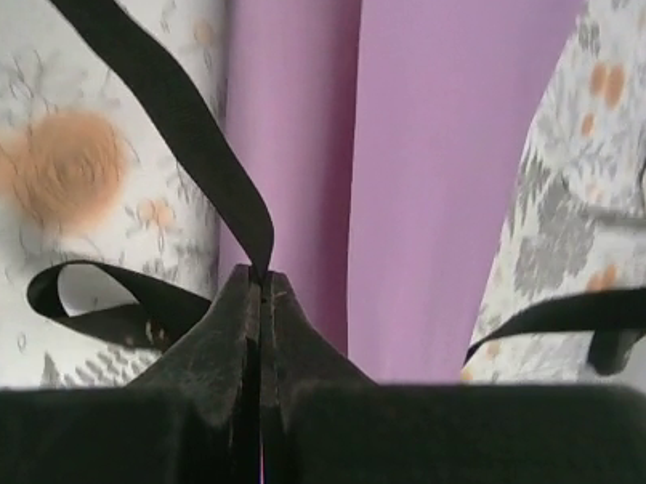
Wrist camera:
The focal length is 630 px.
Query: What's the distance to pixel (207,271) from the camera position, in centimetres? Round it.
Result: About 29 centimetres.
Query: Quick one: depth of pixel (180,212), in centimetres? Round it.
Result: It's 26 centimetres away.
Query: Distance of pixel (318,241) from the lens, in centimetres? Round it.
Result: Around 31 centimetres.
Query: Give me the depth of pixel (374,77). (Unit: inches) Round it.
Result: Pixel (374,77) sits about 10 inches away.
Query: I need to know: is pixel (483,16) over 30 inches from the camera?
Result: No.
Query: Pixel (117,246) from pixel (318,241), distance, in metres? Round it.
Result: Straight line: 0.10 metres.
